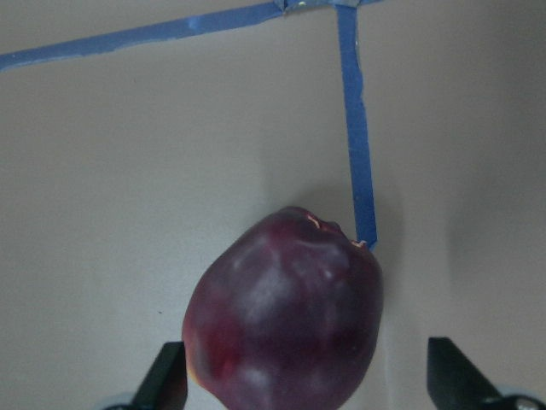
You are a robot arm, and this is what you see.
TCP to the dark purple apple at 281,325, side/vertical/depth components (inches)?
Left: 0.4 inches, up: 0.5 inches, back: 0.3 inches
